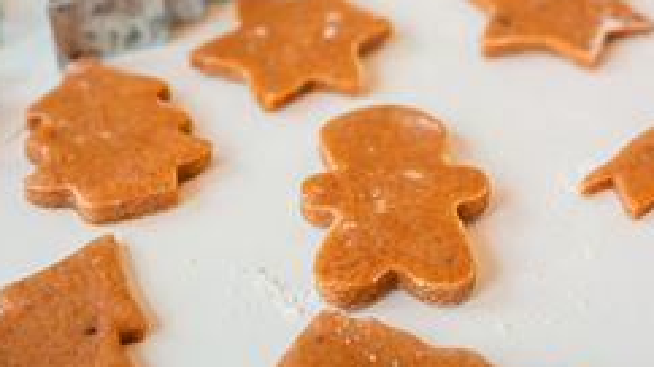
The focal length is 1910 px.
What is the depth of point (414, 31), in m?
0.579
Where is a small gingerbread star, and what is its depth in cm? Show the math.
Location: (295, 44)
Opposite edges: (190, 60), (390, 31)
Size in the image = √((390 - 190)² + (60 - 31)²) = 202 px
Physical size ≈ 6.0 cm
Distance from the camera = focal length · physical size / size in the image = 1910 · 6.0 / 202 = 56.7 cm
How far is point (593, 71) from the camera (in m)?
0.558
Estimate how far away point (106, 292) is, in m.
0.478
